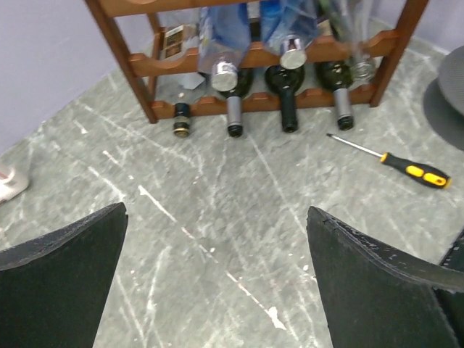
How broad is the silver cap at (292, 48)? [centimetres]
3 cm
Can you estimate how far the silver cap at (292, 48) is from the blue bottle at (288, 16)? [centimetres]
6 cm
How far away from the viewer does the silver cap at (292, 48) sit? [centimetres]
41 cm
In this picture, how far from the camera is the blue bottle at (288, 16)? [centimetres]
44 cm
